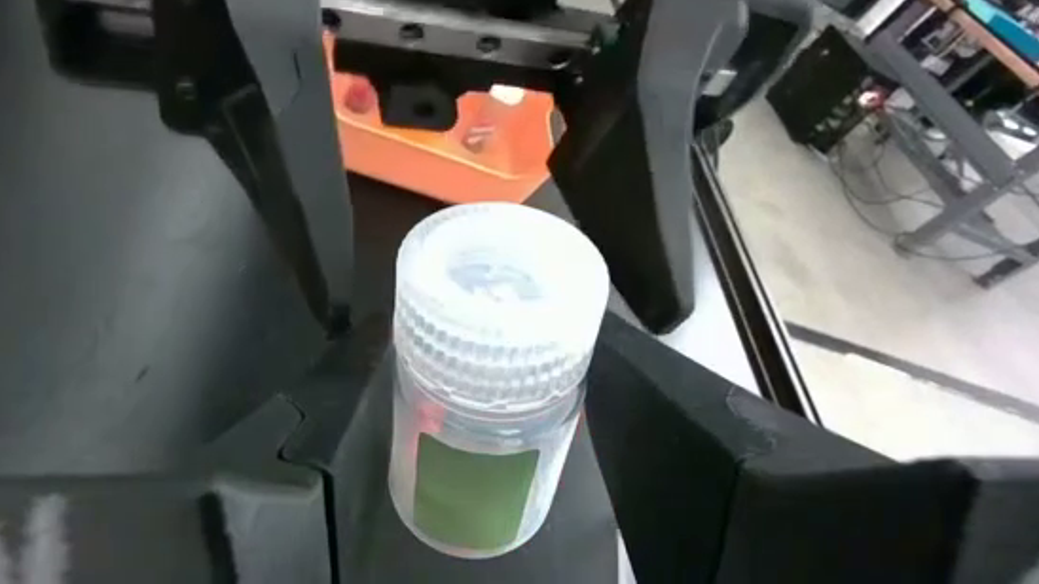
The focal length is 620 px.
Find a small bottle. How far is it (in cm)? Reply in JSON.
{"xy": [501, 268], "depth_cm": 8.4}
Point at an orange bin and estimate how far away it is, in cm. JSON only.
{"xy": [505, 139], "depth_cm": 49.1}
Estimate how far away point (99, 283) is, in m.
0.300
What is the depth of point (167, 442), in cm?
26.6
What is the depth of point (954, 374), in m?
2.234
